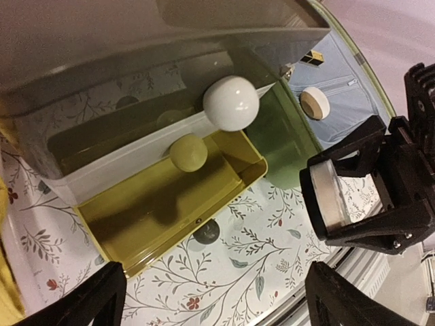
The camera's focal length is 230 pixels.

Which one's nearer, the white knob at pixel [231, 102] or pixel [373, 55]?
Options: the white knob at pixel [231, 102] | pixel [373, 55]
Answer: the white knob at pixel [231, 102]
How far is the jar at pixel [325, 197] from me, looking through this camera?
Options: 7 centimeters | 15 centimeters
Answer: 15 centimeters
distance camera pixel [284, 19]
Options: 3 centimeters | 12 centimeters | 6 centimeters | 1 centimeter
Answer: 12 centimeters
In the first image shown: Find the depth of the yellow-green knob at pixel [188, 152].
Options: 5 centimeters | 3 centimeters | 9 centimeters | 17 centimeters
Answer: 17 centimeters
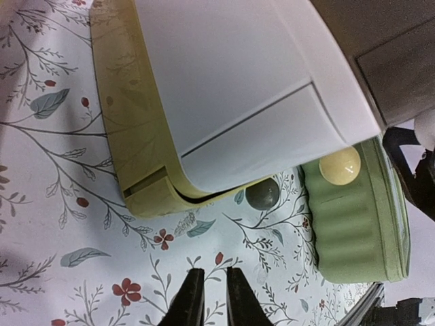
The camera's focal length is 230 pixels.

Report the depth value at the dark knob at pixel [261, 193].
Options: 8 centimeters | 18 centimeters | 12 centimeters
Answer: 18 centimeters
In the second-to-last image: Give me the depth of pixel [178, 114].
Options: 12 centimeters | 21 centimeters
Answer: 12 centimeters
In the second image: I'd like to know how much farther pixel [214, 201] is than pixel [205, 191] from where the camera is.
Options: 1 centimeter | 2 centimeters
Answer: 2 centimeters
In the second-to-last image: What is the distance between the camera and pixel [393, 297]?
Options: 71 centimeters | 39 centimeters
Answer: 39 centimeters
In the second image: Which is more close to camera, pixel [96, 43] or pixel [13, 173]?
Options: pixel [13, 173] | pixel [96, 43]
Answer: pixel [13, 173]
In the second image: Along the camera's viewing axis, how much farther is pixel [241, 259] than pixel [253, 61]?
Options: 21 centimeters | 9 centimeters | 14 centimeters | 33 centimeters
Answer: 14 centimeters
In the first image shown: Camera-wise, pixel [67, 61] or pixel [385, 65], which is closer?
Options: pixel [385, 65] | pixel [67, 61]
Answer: pixel [67, 61]
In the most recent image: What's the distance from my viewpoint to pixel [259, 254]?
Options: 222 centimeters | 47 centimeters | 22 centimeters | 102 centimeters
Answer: 22 centimeters
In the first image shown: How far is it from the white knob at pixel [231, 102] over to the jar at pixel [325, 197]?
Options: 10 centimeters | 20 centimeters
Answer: 10 centimeters
